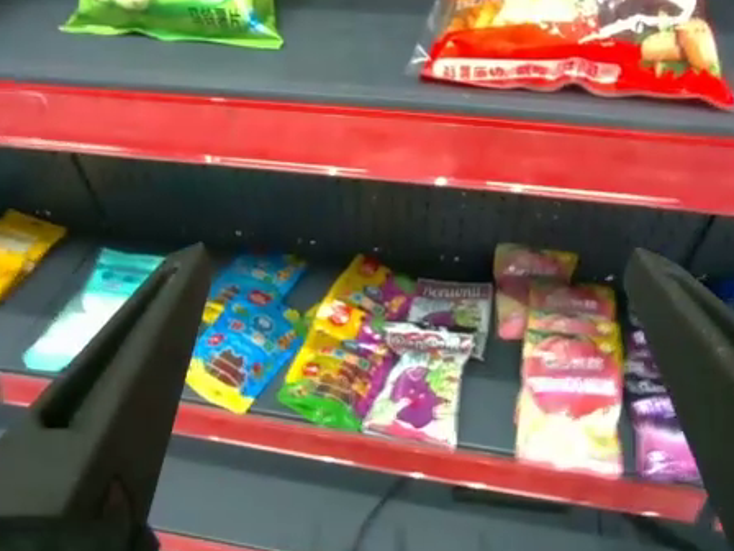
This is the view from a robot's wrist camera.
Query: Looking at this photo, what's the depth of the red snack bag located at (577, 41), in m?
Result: 0.305 m
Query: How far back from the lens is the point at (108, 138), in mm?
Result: 353 mm
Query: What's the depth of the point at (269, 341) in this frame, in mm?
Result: 692 mm
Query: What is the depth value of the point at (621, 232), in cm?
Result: 69.8 cm
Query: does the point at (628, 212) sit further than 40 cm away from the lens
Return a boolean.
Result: True
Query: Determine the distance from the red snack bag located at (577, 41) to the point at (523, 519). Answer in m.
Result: 0.830 m
